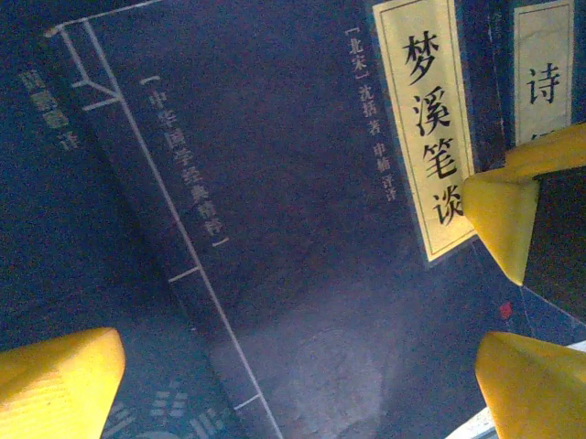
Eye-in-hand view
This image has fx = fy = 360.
[request] Tell me how far it is between the label strip seen at column 426, row 128 and point column 218, row 346.
[reply] 9.8cm.
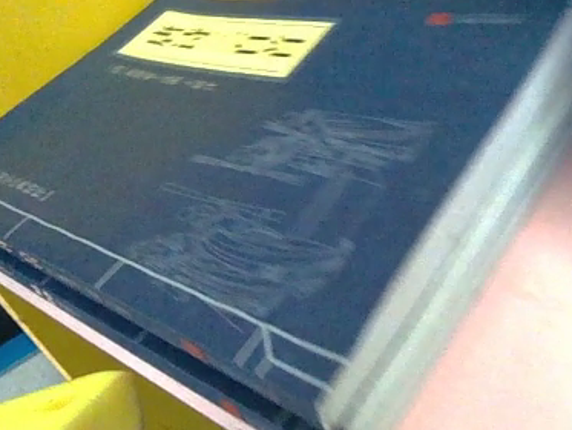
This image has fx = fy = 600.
[request] Tell me how far it is between point column 172, row 295 and point column 161, row 6.
[reply] 16.3cm.
